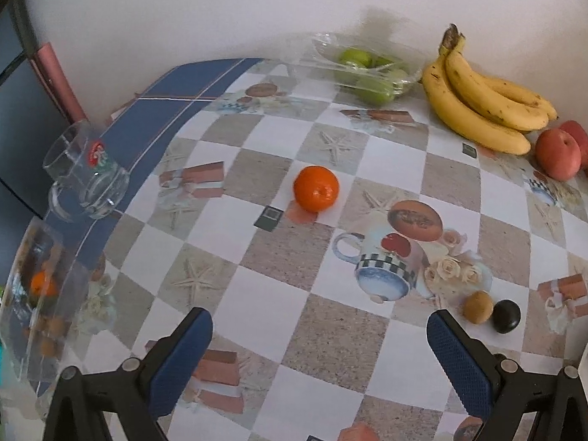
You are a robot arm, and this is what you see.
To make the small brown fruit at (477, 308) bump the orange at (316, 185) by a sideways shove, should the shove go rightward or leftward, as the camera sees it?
leftward

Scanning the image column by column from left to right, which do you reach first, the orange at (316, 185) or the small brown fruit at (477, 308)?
the orange

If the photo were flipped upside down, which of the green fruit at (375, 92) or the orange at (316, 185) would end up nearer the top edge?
the orange

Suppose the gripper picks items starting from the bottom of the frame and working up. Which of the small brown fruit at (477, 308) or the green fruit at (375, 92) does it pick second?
the green fruit

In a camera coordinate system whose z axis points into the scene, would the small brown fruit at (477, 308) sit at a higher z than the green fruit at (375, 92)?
no

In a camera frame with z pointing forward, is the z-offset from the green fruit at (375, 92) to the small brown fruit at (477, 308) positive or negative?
negative

